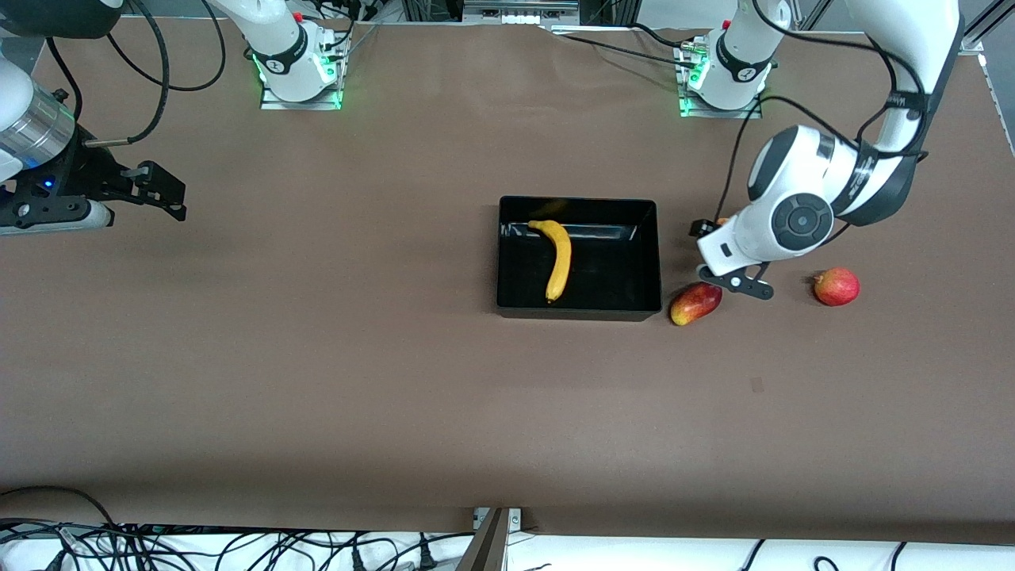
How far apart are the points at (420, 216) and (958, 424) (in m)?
1.179
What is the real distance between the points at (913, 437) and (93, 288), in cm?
171.0
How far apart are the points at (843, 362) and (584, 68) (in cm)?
88.6
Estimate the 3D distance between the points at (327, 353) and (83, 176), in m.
0.588
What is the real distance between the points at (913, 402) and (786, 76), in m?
0.802
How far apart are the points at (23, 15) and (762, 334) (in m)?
1.187
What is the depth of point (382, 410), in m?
1.030
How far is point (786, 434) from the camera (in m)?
1.015
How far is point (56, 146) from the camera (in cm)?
49.9
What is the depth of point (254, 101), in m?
1.265
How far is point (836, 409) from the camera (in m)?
1.030
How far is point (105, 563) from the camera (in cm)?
94.0
